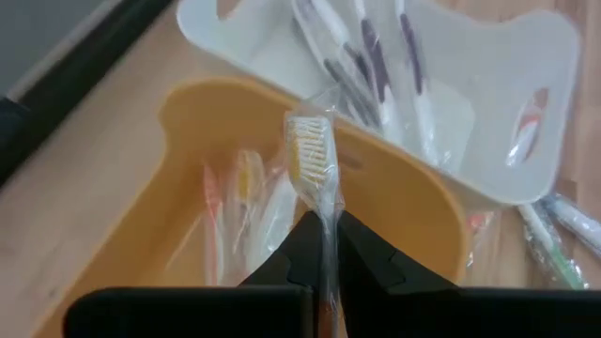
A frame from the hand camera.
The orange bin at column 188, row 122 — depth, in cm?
around 14.7 cm
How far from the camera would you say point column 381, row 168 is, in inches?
around 5.5 in
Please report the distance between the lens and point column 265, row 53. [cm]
around 24.0 cm
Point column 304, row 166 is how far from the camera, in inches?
around 4.2 in
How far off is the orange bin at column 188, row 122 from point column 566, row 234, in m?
around 0.263 m
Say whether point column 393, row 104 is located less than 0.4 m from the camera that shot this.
yes
